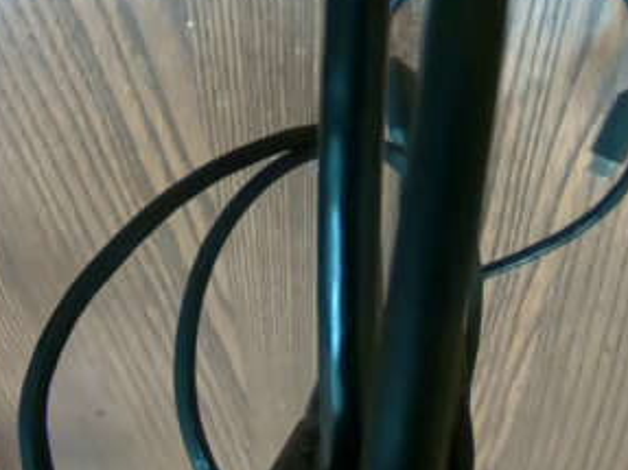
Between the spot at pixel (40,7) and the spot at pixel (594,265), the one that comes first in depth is the spot at pixel (40,7).
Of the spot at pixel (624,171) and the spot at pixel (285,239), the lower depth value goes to the spot at pixel (624,171).
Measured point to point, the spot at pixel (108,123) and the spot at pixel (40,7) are 2.2 inches apart.
